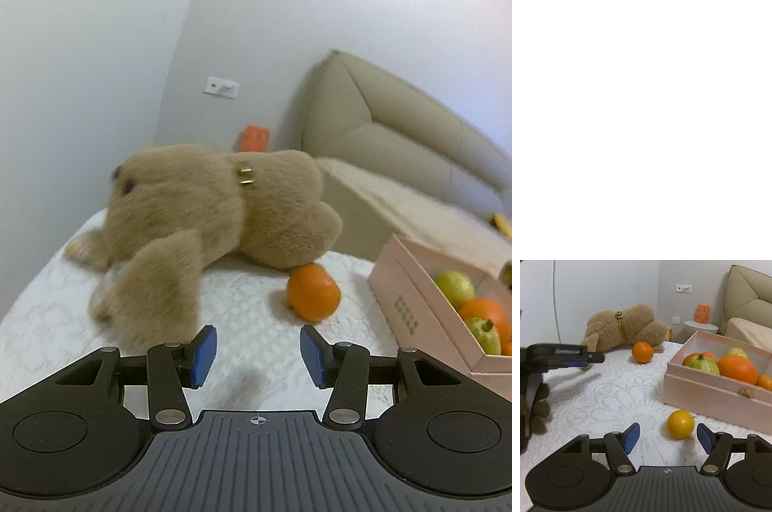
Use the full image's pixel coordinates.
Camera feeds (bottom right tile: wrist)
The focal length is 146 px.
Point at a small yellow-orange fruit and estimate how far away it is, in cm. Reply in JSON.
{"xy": [680, 424], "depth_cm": 15.4}
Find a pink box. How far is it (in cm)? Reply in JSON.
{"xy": [728, 396], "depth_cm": 16.7}
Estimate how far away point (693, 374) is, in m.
0.173
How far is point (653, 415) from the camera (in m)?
0.198
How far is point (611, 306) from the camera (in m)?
0.735
